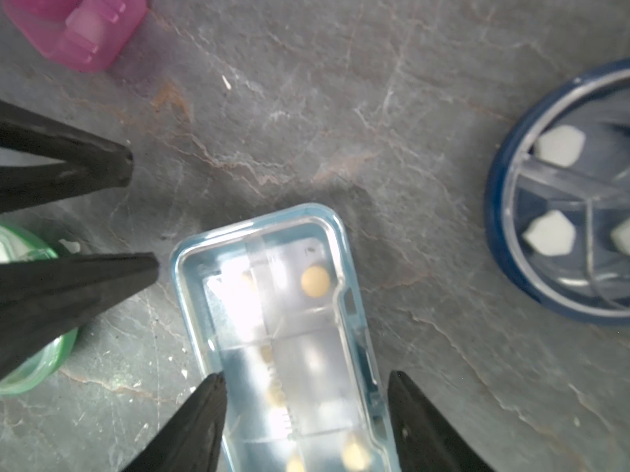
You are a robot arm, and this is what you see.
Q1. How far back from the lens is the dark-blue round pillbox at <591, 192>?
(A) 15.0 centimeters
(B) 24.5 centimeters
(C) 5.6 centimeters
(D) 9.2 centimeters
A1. D

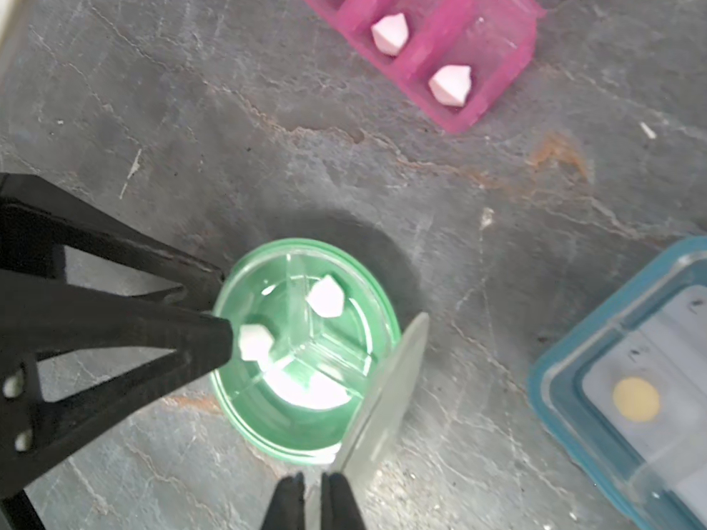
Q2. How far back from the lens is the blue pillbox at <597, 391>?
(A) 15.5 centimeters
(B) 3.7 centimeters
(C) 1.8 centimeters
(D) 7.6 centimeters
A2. A

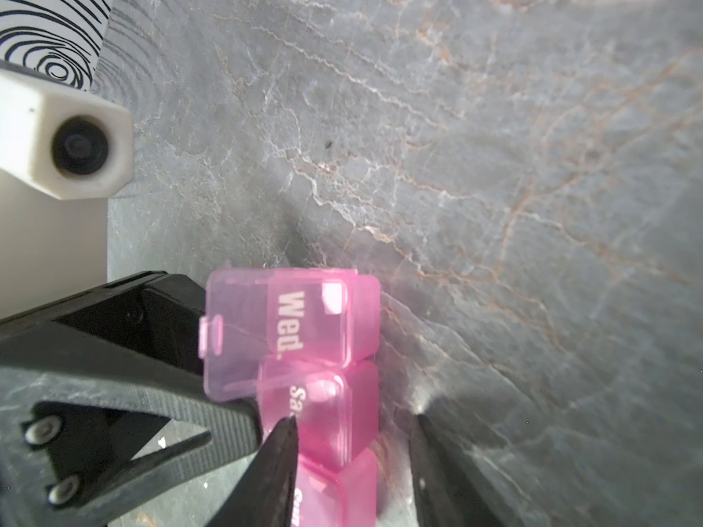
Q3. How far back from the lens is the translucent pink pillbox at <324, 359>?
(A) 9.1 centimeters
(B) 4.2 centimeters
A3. A

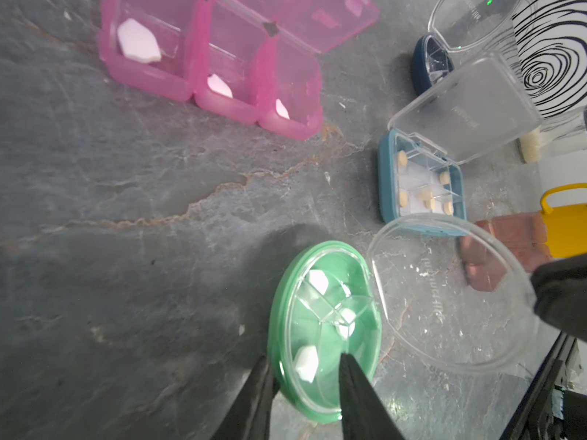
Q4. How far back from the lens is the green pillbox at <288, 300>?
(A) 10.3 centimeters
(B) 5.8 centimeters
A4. A

